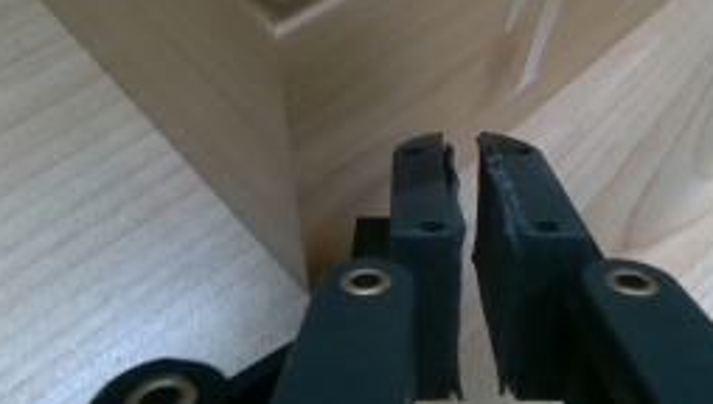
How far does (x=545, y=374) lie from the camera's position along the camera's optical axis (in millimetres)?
81

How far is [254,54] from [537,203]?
0.138ft

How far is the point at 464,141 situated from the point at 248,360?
0.063 m

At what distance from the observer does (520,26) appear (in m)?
0.112

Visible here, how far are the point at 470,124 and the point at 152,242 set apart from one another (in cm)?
7.3

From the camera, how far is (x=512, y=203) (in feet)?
0.270

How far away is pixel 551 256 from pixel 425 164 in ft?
0.076

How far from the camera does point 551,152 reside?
0.489 feet

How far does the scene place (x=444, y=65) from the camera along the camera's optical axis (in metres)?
0.101

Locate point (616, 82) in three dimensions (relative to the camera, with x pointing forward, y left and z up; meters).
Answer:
(0.161, -0.072, 0.033)

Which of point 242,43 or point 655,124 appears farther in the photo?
point 655,124

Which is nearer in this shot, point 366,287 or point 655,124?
point 366,287

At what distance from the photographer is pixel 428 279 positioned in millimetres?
77

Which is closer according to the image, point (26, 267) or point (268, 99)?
point (268, 99)

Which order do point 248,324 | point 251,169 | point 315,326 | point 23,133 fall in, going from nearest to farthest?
point 315,326
point 251,169
point 248,324
point 23,133

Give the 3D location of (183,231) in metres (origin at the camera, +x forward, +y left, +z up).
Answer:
(0.137, 0.037, -0.006)

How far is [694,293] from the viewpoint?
131 mm

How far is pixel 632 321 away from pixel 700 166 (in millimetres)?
105

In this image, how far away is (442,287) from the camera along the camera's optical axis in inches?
3.06

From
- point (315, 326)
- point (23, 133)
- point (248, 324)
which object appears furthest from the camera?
point (23, 133)

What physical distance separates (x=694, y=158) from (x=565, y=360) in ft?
0.318

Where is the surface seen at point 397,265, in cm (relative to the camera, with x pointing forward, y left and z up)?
(7.4, -0.5, -0.8)

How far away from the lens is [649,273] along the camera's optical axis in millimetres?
70
